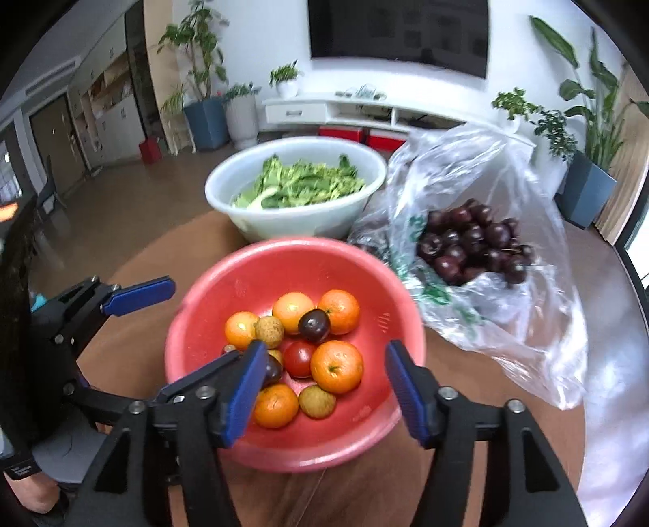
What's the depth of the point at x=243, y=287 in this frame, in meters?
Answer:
about 0.228 m
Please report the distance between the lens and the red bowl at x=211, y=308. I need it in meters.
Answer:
about 0.205 m
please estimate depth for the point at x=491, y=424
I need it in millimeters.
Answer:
about 58 mm
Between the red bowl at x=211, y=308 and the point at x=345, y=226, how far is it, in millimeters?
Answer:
about 168 mm
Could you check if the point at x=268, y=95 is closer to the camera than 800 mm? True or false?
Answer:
false
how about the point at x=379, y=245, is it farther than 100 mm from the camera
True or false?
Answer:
true
